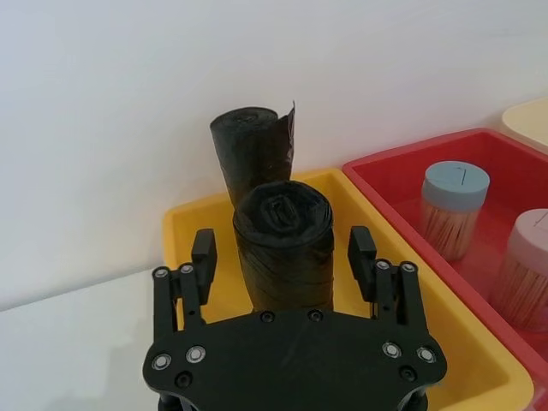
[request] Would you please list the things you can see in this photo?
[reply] I can see two black rolls of plastic bags, a yellow bin, a red bin, two containers of toothpicks, part of a cream-coloured object, a white wall and a black gripper.
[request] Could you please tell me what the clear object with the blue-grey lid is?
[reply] It appears to be a container of toothpicks.
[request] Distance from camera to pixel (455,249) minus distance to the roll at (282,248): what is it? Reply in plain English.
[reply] 18 cm farther.
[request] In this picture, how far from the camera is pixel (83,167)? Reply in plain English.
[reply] Maybe 30 cm.
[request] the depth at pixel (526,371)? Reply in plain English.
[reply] 17 cm.
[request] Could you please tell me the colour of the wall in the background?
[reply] White
